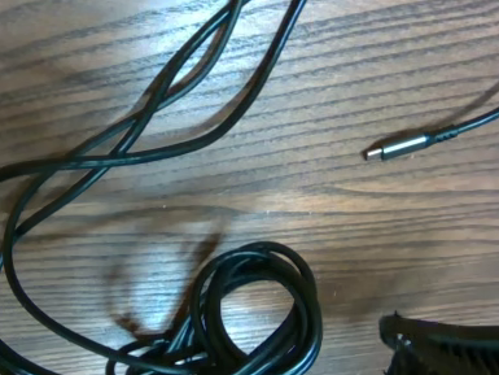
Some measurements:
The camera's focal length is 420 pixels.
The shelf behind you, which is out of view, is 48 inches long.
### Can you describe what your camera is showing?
A black cable lies on a wooden surface, partly looped and partly coiled, with a metal-tipped connector to the right and a dark gripper part in the lower right corner.

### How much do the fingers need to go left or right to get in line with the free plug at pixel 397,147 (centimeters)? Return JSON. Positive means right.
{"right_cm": 10.8}

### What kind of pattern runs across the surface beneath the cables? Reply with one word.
Woodgrain

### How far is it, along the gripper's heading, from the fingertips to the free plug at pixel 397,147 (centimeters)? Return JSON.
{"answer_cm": 14.1}

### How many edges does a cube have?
A cube has 12 edges.

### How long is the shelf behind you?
The shelf behind me is 48 inches long.

